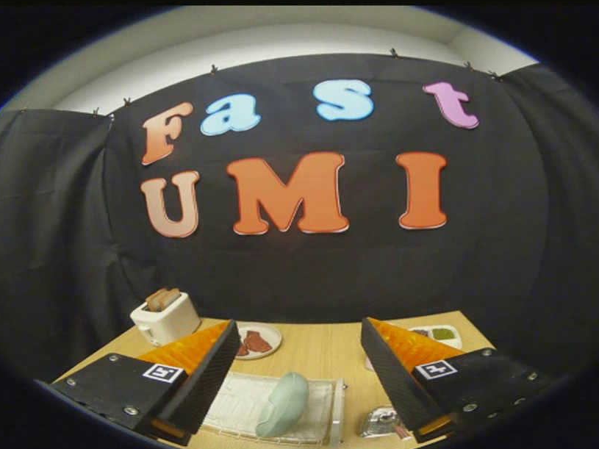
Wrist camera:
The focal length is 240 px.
Of the pair the white toaster seen at (166,317) and the spot at (365,116), the one farther out is the spot at (365,116).
The z-distance from the camera to the wooden table seen at (322,347) is 599 mm.
Taking depth into account, the wooden table seen at (322,347) and the spot at (365,116) are 781 mm apart.
Comparing how far the spot at (199,286) and the spot at (463,195) are from the camera, the nearer is the spot at (463,195).
The distance from the camera to the spot at (411,92) is 589 mm.
